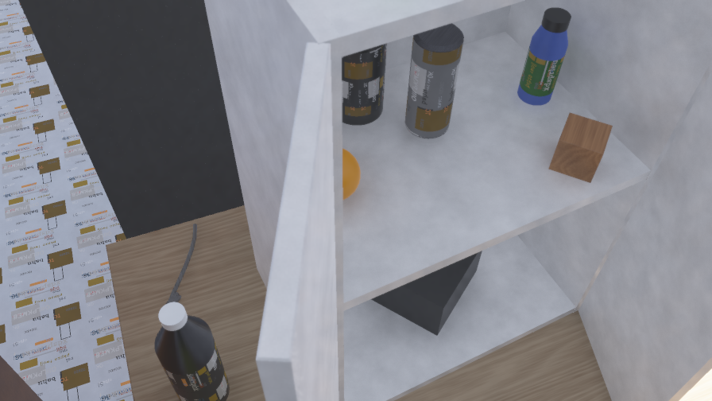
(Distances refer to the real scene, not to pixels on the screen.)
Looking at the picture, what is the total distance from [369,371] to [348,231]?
313 mm

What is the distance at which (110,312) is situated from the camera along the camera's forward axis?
2017 mm

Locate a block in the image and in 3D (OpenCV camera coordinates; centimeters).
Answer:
(580, 147), at (24.1, -5.7, 69.4)

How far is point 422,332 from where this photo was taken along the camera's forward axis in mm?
949

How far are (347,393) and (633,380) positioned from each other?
37.5 centimetres

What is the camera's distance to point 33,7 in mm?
1003

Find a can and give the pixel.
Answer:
(433, 80)

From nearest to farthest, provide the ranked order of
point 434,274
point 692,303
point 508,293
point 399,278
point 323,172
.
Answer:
1. point 323,172
2. point 399,278
3. point 692,303
4. point 434,274
5. point 508,293

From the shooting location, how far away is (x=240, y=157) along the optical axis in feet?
2.60

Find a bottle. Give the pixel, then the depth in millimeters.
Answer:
(544, 57), 748 millimeters

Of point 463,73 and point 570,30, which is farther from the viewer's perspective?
point 463,73

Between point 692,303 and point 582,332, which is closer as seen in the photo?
point 692,303

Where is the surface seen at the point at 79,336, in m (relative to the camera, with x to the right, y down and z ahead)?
(-0.840, 0.412, 1.965)

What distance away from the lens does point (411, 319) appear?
95.5 centimetres

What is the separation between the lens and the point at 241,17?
1.742 feet

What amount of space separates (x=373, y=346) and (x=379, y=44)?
616 millimetres

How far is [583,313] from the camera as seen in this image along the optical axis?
0.97 m

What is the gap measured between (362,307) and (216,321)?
0.22m

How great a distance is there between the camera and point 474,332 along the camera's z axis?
0.95 metres

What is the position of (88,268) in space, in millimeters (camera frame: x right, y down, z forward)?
(-876, 223, 2118)
